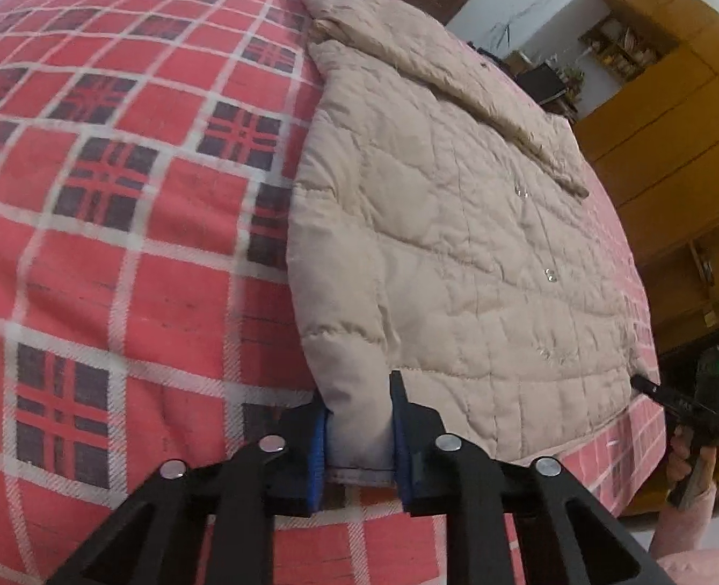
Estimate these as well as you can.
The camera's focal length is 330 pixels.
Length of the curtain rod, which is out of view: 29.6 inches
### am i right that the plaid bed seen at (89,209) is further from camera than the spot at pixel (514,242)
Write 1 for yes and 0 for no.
0

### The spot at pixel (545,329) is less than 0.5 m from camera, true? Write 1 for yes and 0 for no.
1

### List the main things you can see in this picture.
There is a quilted garment, a checked cloth, black gripper jaws, another gripper held by a hand, wooden furniture and a cluttered area in the background.

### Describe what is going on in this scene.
A padded garment is laid out flat on a cloth-covered surface in a room. The gripper in the foreground has its jaws around one lower corner of it, while a second gripper, held by a person's hand, is at the other lower corner. Wooden furniture and some clutter can be seen behind.

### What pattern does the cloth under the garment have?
It has a red plaid pattern with white lines and dark squares crossed by red stripes.

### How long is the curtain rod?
The curtain rod is 29.6 inches long.

